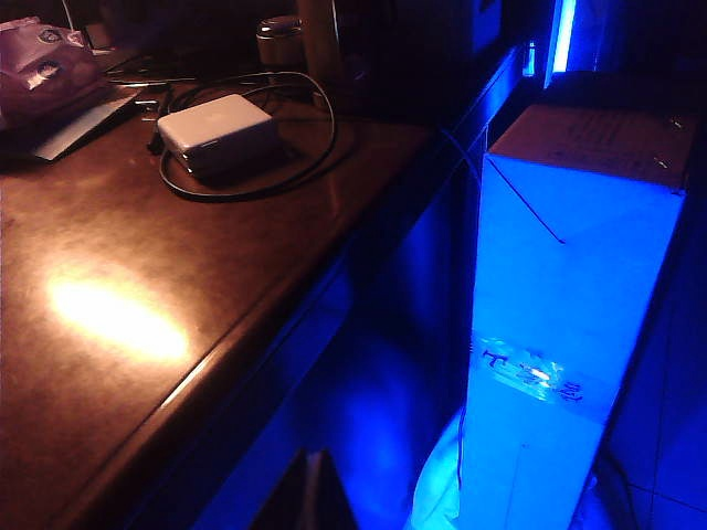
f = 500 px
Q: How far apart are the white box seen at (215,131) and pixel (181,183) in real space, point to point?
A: 2.0 in
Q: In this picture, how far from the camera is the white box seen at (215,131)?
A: 15.8 in
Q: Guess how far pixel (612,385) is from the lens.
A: 14.5 in
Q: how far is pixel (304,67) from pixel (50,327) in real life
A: 13.5 in
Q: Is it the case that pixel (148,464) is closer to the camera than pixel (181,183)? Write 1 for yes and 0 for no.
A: 1
